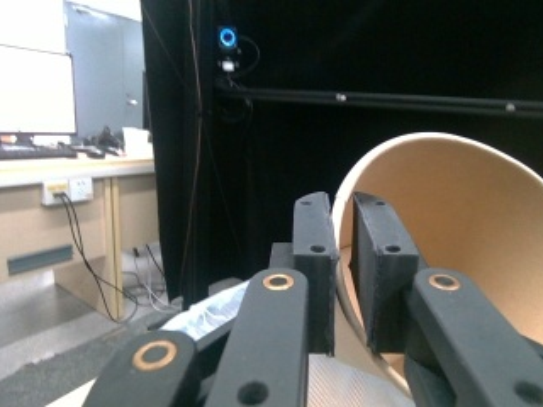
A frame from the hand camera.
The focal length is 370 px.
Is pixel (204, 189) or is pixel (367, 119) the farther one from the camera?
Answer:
Pixel (204, 189) is the farther one.
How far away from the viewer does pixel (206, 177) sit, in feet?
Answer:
Maybe 5.0 ft.
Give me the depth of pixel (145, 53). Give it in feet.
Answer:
Pixel (145, 53) sits about 4.2 ft away.
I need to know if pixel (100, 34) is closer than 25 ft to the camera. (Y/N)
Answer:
Y
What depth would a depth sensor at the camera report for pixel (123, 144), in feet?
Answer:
6.3 ft, roughly.
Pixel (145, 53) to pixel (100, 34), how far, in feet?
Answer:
Best guess: 12.3 ft.
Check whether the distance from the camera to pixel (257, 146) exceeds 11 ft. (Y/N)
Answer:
N
